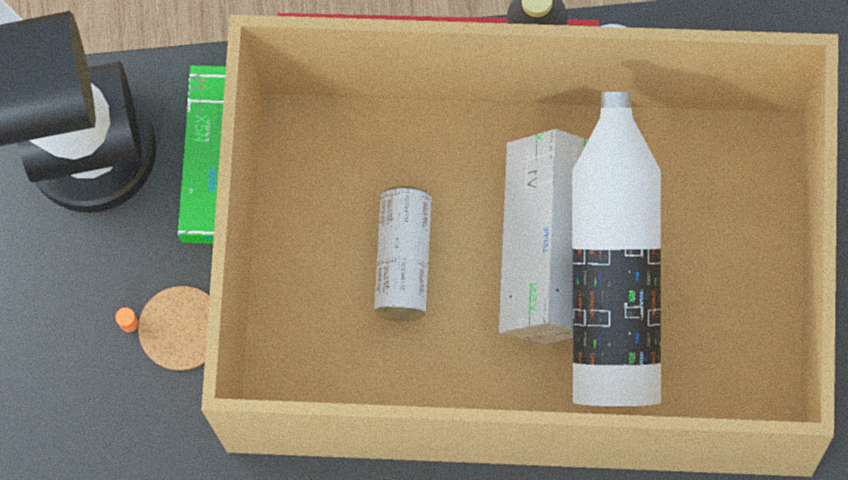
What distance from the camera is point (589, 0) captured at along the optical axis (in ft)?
12.162

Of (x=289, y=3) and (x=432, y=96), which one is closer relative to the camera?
(x=432, y=96)

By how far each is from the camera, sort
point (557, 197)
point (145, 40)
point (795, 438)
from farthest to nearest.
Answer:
1. point (145, 40)
2. point (557, 197)
3. point (795, 438)

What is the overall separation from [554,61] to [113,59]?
0.497m

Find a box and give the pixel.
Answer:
(539, 237)

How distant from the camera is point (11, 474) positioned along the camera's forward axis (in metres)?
2.815

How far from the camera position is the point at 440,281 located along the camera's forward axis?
9.337ft

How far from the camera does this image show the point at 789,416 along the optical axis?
2.793 metres

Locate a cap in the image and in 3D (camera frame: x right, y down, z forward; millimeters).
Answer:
(127,319), at (-308, 82, 2823)

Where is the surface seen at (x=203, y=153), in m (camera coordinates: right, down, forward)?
(-0.232, -0.091, 2.861)

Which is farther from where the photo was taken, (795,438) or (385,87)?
(385,87)

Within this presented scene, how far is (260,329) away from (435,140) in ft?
0.899

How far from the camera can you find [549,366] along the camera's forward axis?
9.244 feet

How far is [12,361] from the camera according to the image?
284.6 cm

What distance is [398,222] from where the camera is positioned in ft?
9.218

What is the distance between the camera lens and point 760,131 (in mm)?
2874

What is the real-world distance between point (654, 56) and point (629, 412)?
0.370 m

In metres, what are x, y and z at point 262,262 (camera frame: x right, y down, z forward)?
(-0.170, 0.024, 2.859)

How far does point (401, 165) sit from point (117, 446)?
41.9 cm
